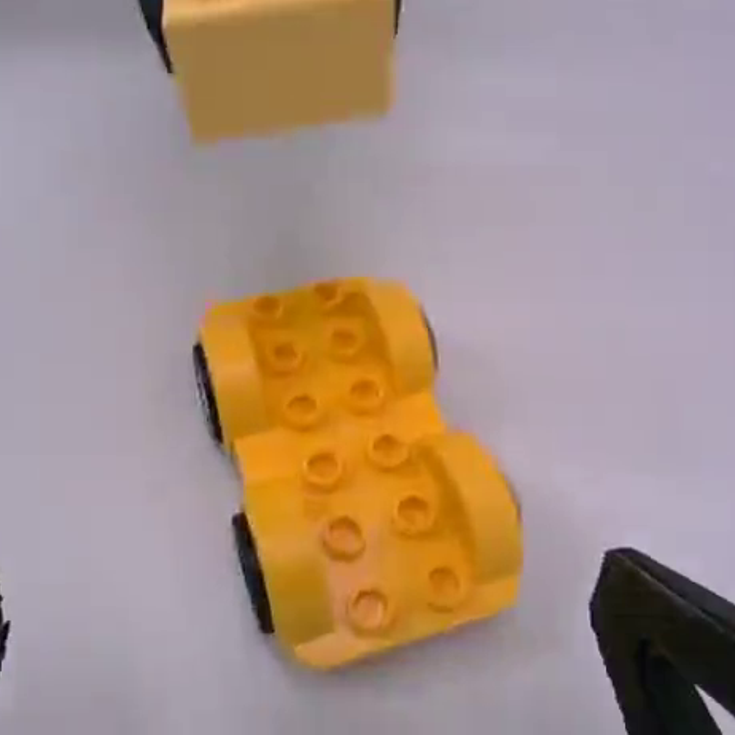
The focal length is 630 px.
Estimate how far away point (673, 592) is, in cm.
7.6
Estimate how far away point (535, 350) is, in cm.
19.1
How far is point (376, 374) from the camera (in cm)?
15.8
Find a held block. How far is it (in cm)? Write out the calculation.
Pixel: (283, 66)
Opposite edges: (171, 56), (392, 56)
Apparent span = 392 - 171 = 221 px
True span ≈ 3.1 cm
Depth = focal length * true span / apparent span = 630 * 3.1 / 221 = 8.8 cm
